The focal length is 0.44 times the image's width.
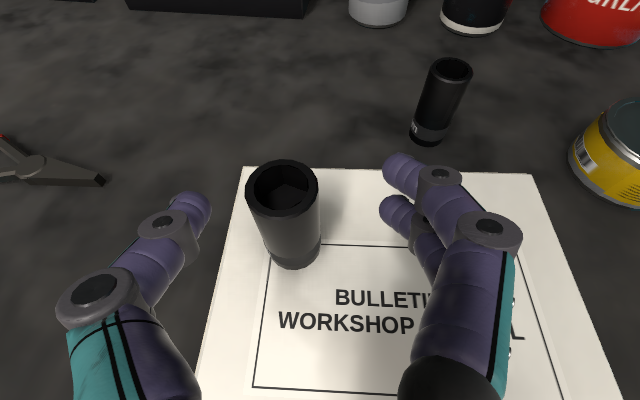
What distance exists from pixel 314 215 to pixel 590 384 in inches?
5.92

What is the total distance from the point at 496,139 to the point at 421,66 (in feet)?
0.36

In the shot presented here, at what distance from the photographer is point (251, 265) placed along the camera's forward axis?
0.17 m

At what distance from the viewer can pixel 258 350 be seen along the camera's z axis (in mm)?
147

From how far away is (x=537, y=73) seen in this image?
28.8 centimetres

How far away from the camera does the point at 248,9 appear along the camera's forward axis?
1.136ft

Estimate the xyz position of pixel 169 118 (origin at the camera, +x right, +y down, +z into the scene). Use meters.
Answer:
(-0.135, -0.073, 0.265)

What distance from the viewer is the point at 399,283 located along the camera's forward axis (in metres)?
0.16

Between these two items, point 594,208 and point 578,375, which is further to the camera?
point 594,208

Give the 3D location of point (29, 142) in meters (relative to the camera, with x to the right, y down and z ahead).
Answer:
(-0.248, -0.049, 0.252)

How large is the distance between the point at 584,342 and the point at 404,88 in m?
0.23

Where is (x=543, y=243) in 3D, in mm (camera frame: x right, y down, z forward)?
(132, 26, 174)

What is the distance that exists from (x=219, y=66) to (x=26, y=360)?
0.27 meters

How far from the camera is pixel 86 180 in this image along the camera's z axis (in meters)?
0.22

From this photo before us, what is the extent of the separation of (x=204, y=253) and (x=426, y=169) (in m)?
0.16

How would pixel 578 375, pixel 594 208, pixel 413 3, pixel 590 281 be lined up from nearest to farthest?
1. pixel 578 375
2. pixel 590 281
3. pixel 594 208
4. pixel 413 3

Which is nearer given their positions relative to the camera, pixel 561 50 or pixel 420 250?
pixel 420 250

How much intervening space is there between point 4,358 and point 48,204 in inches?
4.08

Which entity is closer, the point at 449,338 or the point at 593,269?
the point at 449,338

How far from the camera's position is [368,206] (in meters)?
0.19

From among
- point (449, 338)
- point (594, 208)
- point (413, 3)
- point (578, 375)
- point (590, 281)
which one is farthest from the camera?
point (413, 3)

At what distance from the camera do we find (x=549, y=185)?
21.9 centimetres

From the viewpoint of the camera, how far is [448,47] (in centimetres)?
31.4
